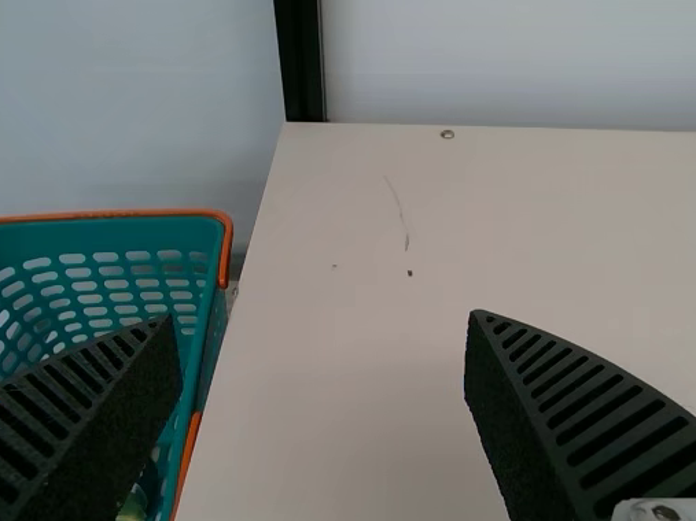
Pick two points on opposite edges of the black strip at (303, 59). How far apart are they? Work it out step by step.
True size: about 4.0 cm
Opposite edges: (280, 61), (321, 59)
Apparent size = sqrt((321 - 280)^2 + (61 - 59)^2) = 41 px
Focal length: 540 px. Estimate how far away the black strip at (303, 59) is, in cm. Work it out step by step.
Depth = focal length * true size / apparent size = 540 * 4.0 / 41 = 52.7 cm
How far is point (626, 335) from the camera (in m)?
0.369
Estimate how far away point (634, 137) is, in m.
0.540
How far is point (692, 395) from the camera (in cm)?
33.6
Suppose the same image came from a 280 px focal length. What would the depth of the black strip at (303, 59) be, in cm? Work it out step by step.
Depth = focal length * true size / apparent size = 280 * 4.0 / 41 = 27.3 cm
